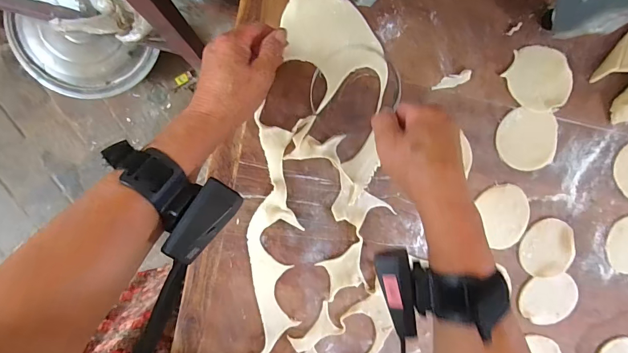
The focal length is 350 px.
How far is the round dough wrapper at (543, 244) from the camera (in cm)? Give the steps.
Edges: (547, 218), (546, 277)
Real size ≈ 7.9 cm
Apparent size = √((547 − 546)² + (277 − 218)²) = 59 px
Depth = focal length × real size ÷ apparent size = 350 × 7.9 ÷ 59 = 46.9 cm
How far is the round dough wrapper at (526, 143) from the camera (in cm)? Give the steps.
Edges: (524, 107), (524, 171)
Real size ≈ 8.1 cm
Apparent size = 171 − 107 = 64 px
Depth = focal length × real size ÷ apparent size = 350 × 8.1 ÷ 64 = 44.3 cm
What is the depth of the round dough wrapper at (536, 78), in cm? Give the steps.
Edges: (500, 75), (572, 75)
Real size ≈ 9.0 cm
Apparent size = 572 − 500 = 72 px
Depth = focal length × real size ÷ apparent size = 350 × 9.0 ÷ 72 = 43.8 cm
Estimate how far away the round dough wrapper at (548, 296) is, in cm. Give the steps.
Edges: (518, 299), (578, 299)
Real size ≈ 8.3 cm
Apparent size = 578 − 518 = 60 px
Depth = focal length × real size ÷ apparent size = 350 × 8.3 ÷ 60 = 48.4 cm
